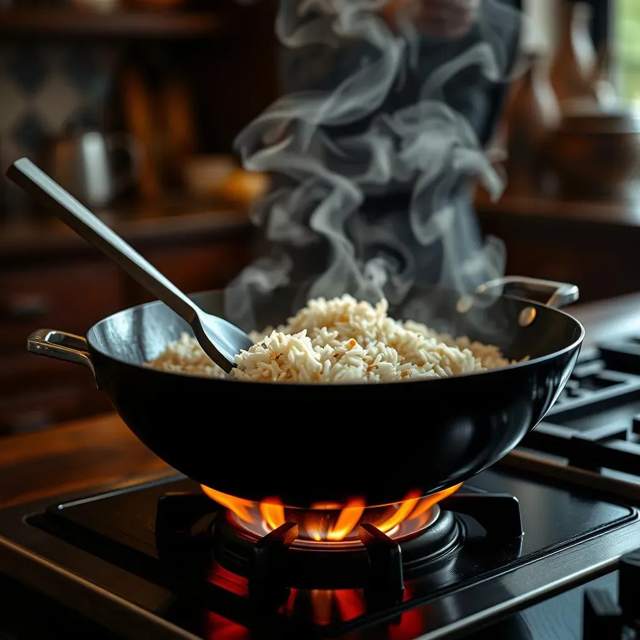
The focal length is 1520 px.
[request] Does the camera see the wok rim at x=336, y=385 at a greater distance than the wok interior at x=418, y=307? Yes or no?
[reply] No.
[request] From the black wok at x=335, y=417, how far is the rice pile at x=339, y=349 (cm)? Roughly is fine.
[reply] Roughly 12 centimeters.
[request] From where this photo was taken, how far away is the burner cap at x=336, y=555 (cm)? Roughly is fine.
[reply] Roughly 99 centimeters.
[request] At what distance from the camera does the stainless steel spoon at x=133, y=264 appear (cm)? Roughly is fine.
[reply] Roughly 109 centimeters.
